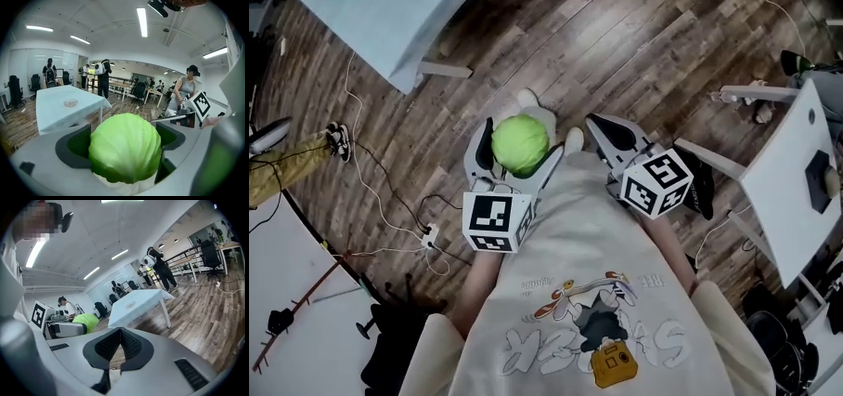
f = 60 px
- Pixel 80,98 or pixel 75,91: which one is farther away from the camera? Use a full sentence.
- Comparing how far pixel 80,98 and pixel 75,91 are from the camera, the farther is pixel 75,91.
- Which is more close to camera, pixel 137,60 or pixel 69,90? Use a full sentence.
- In the depth comparison of pixel 137,60 and pixel 69,90, the closer one is pixel 69,90.
- Checking: how far is pixel 152,49 from my camera right now, in meters? No need to be exact. Use a full sentence.
- The image puts pixel 152,49 at a depth of 2.5m.
- Pixel 122,71 — depth, in meters? No need to be exact. Use a full sentence.
- Relative to the camera, pixel 122,71 sits at a depth of 4.8m.
- Pixel 137,46 is how far from the camera, in meters? No need to be exact. Use a full sentence.
- The camera depth at pixel 137,46 is 2.7m.
- Estimate the real-world distance between pixel 75,91 and pixel 137,46. Use meters. No need to be exact. Use a full sentence.
- Between pixel 75,91 and pixel 137,46, the distance is 3.8m.
